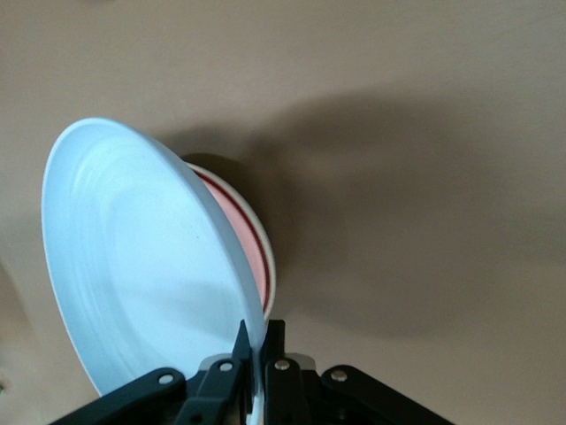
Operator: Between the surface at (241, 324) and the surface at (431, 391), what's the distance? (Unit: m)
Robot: 0.223 metres
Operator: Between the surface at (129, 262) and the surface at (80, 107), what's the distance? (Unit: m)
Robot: 0.228 metres
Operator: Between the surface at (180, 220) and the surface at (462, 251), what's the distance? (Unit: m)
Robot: 0.192 metres
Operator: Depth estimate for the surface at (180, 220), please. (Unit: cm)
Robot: 18.3 centimetres
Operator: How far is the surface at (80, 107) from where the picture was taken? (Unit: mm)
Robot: 352 millimetres
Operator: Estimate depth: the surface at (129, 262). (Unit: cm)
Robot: 21.5 centimetres
